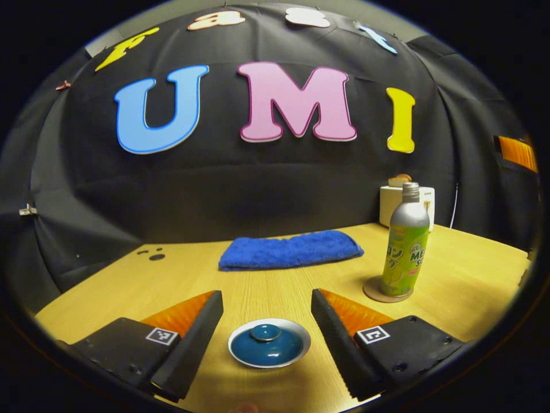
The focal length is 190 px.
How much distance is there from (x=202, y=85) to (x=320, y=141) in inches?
16.33

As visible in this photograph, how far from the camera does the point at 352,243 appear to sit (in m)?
0.437

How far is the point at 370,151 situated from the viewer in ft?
1.791

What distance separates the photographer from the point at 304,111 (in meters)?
0.469

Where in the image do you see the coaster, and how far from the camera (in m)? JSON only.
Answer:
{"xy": [377, 292], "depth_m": 0.250}

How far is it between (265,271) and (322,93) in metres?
0.605

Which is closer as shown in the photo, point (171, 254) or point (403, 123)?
point (171, 254)

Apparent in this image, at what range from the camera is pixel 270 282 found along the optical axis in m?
0.342

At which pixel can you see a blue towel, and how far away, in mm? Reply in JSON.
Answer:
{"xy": [290, 250], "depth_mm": 445}

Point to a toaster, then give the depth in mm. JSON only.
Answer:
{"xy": [390, 205], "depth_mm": 573}

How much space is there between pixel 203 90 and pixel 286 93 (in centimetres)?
24.9

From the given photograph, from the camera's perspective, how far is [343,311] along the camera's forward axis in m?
0.097

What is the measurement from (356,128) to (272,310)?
618 millimetres

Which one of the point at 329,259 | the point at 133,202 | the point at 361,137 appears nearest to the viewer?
the point at 329,259

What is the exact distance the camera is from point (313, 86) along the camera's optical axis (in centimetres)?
44.7

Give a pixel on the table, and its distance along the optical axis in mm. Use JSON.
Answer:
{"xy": [141, 287], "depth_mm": 276}

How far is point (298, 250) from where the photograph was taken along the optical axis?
43.8cm

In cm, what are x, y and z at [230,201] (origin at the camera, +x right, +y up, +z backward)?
(-13.2, 1.7, -52.7)

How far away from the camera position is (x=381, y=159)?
562 millimetres

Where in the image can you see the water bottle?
[405, 244]

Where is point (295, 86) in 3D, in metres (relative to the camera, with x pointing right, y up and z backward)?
(0.068, 0.418, -0.439)

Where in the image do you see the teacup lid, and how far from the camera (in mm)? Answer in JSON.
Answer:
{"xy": [269, 345], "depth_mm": 118}

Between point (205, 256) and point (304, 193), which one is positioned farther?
point (304, 193)
